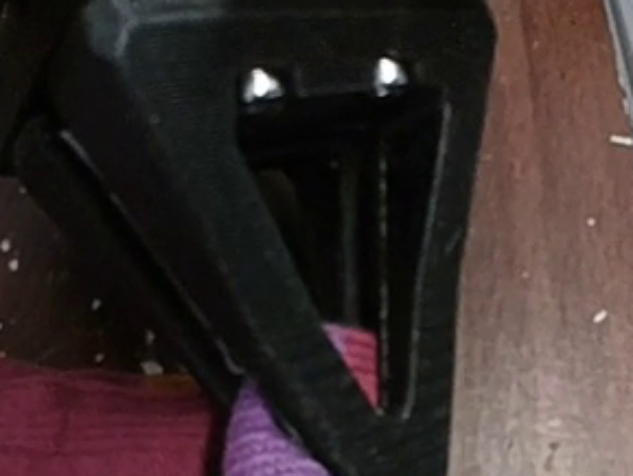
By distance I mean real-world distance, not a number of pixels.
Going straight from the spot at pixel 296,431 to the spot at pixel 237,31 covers 2.0 inches.
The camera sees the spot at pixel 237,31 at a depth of 3.3 inches.
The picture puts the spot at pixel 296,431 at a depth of 3.8 inches.
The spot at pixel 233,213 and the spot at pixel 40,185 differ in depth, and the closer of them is the spot at pixel 233,213.
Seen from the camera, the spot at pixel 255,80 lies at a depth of 3.4 inches.
